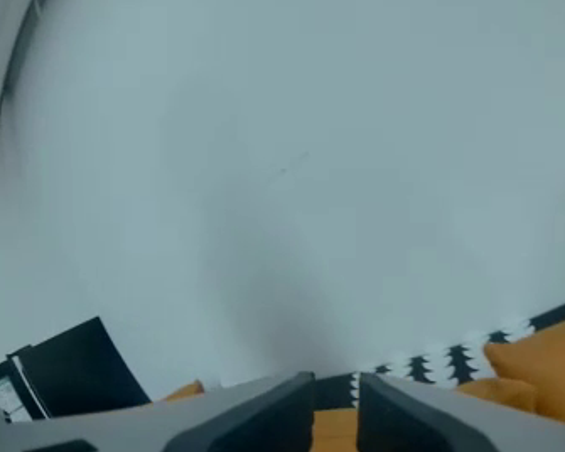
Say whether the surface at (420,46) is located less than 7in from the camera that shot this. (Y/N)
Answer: N
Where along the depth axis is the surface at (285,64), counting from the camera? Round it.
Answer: I'd say 14in.
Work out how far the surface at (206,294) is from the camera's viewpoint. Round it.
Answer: 20in from the camera.
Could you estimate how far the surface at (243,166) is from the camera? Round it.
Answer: Somewhere near 17in.
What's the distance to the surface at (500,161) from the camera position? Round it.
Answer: Depth: 10in.
